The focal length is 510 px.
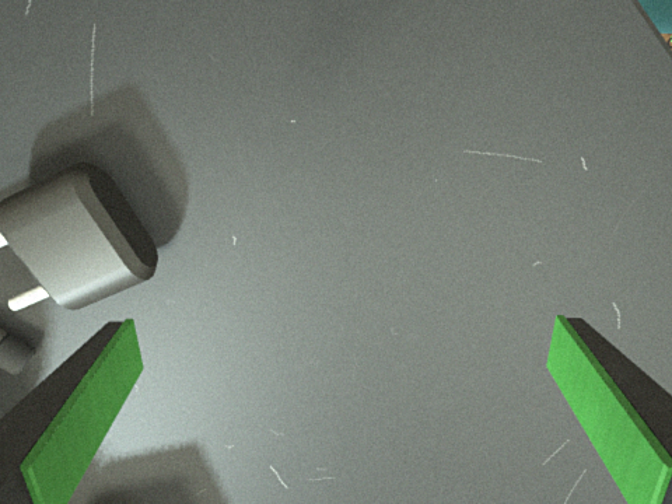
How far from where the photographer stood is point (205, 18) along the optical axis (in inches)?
5.13

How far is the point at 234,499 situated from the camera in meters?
0.203

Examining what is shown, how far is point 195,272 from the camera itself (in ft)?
0.528

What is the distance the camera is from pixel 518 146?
144mm

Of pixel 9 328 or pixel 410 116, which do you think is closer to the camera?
pixel 410 116

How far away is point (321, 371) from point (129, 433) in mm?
77

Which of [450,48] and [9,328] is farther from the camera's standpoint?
[9,328]

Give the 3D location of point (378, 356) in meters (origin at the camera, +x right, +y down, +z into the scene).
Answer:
(0.015, 0.036, 0.174)

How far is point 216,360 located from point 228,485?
0.060 meters

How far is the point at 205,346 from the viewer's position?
0.566ft

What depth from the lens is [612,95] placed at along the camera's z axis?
0.138m

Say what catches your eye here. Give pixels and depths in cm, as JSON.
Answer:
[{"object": "plug", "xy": [73, 238], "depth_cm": 13.6}]

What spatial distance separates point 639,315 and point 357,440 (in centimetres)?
10.7

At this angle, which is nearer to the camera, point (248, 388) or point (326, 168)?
point (326, 168)

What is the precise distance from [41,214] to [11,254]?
0.036m

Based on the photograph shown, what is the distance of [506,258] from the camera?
158mm

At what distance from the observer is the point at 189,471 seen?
0.197 metres

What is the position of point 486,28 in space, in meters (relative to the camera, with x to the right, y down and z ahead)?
(0.039, -0.057, 0.131)
